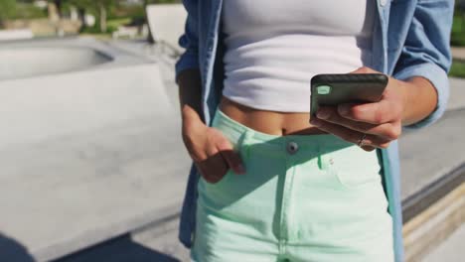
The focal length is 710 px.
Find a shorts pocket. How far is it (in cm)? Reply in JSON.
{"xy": [352, 167], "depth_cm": 123.8}
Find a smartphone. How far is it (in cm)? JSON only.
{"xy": [346, 89], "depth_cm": 98.8}
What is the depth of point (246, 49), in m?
1.29
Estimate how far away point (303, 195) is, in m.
1.23
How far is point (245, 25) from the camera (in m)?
1.26
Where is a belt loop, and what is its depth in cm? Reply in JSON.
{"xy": [244, 143], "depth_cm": 126.2}
